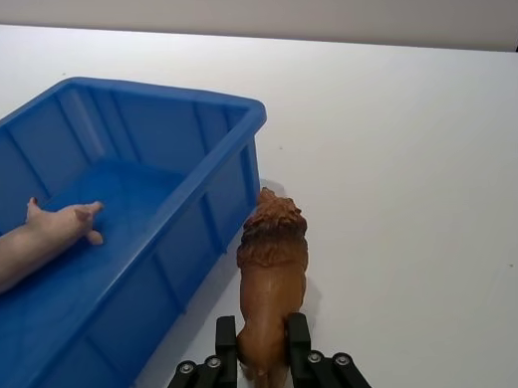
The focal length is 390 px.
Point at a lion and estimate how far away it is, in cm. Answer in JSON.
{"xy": [270, 278], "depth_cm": 17.1}
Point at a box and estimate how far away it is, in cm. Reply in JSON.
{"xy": [202, 216], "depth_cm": 21.9}
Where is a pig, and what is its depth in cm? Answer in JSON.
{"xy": [24, 257], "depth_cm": 24.9}
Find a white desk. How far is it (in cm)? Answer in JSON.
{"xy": [432, 138], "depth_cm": 31.9}
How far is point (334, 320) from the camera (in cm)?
21.7
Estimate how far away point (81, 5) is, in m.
0.59
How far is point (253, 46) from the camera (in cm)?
48.2
